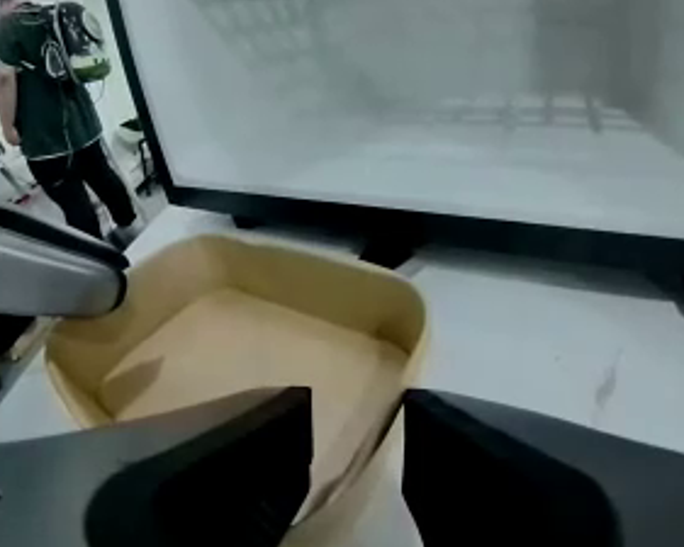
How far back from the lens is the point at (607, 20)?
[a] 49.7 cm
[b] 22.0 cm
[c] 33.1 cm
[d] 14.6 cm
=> [b]
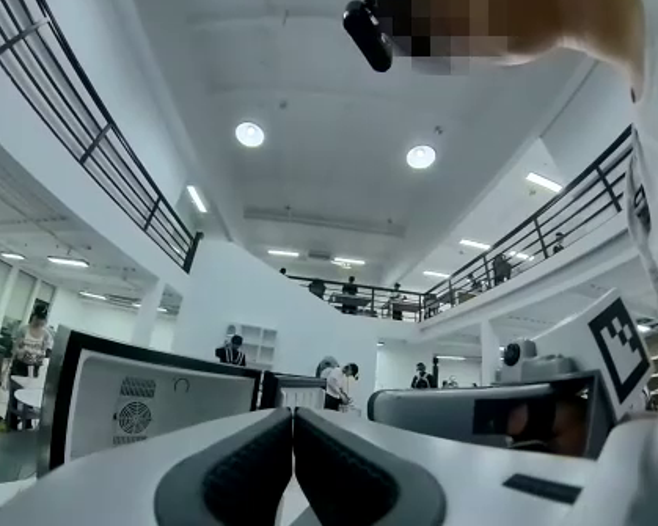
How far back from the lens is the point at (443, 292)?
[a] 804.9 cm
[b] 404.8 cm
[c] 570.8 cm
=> [c]
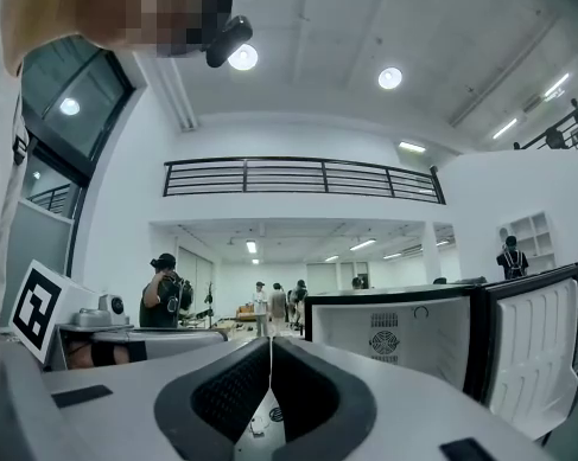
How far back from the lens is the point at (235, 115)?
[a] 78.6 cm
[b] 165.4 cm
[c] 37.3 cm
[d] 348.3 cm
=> [d]
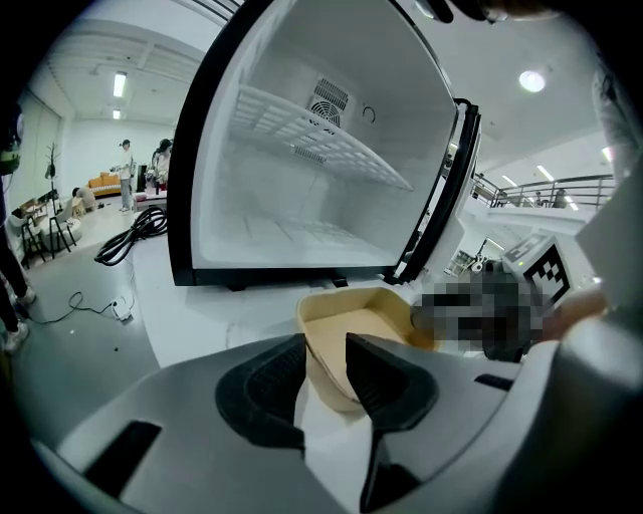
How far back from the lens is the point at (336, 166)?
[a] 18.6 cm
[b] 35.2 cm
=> [b]
